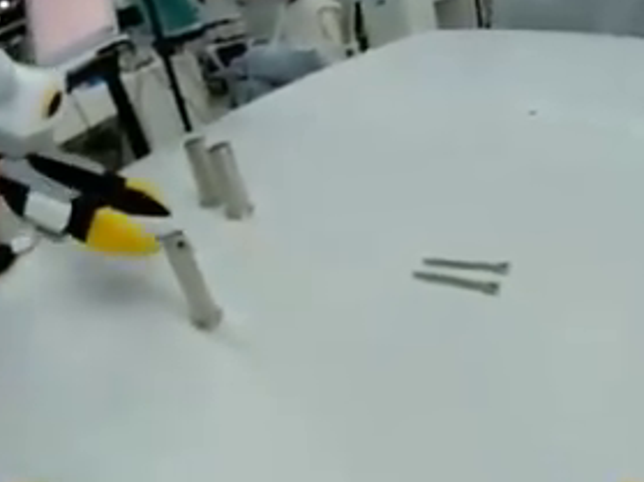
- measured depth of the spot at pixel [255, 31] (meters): 2.609
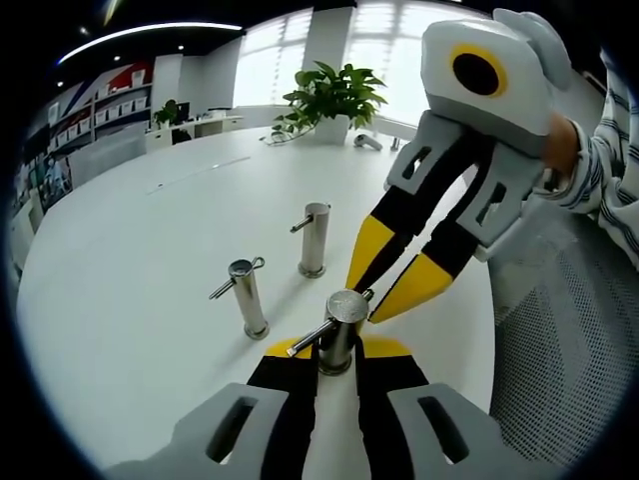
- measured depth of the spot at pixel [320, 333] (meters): 0.092
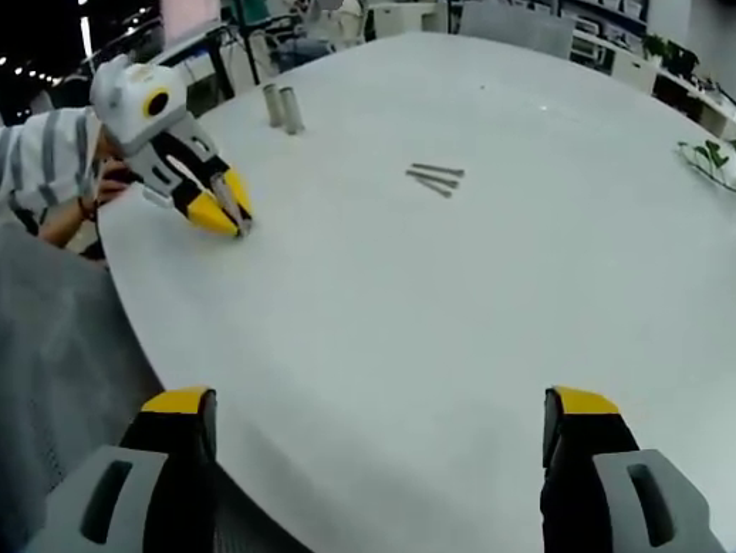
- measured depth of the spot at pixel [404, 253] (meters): 0.223
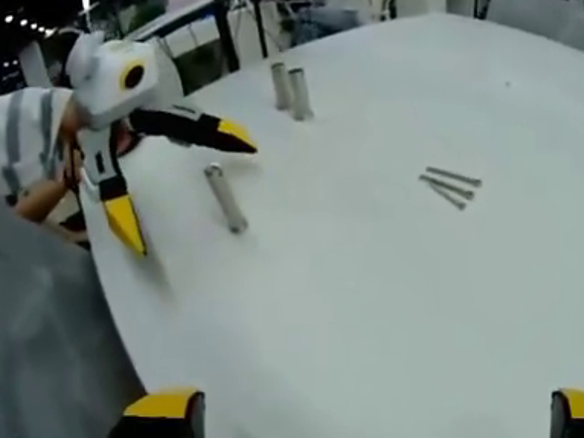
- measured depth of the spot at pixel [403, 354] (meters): 0.169
